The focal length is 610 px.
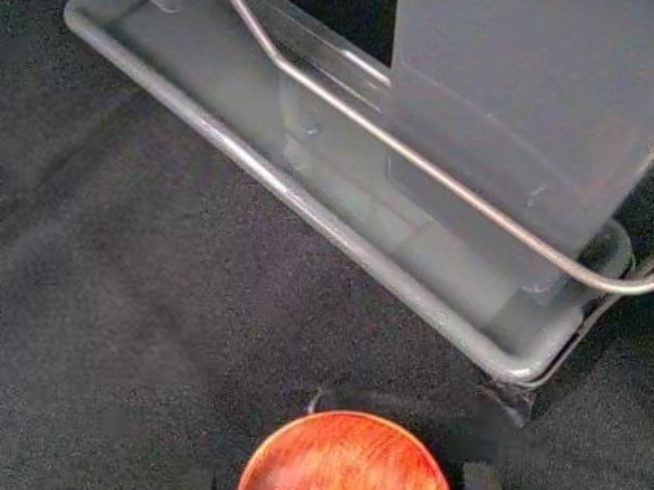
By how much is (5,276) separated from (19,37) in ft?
0.379

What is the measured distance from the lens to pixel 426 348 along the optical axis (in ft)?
0.669

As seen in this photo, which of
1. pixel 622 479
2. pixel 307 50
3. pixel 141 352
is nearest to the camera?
pixel 622 479

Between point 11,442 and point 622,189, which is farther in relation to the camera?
point 11,442

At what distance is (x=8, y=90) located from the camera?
255mm

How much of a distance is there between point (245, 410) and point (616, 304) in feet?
0.424

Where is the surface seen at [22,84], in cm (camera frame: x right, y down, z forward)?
(-13.1, -6.9, 25.6)

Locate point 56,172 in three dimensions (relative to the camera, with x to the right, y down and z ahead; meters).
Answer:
(-0.108, -0.029, 0.238)

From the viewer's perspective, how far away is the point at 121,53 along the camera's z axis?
240 millimetres

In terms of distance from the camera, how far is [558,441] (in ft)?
0.630

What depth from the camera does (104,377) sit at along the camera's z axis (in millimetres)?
204

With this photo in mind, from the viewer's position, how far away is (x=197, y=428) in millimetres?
197

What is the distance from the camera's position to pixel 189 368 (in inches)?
8.05

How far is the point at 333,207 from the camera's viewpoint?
0.718ft

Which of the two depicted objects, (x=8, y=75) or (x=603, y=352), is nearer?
(x=603, y=352)

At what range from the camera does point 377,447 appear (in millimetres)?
171

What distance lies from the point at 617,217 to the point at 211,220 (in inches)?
5.82

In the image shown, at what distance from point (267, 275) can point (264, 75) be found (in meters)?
0.084

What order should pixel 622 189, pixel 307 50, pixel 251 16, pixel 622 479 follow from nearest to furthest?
pixel 622 189, pixel 251 16, pixel 622 479, pixel 307 50

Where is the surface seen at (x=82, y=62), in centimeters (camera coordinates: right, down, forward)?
(-10.6, -7.9, 26.0)

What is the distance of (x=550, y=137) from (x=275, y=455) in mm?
111

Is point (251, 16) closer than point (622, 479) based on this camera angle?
Yes

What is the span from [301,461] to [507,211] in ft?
0.294
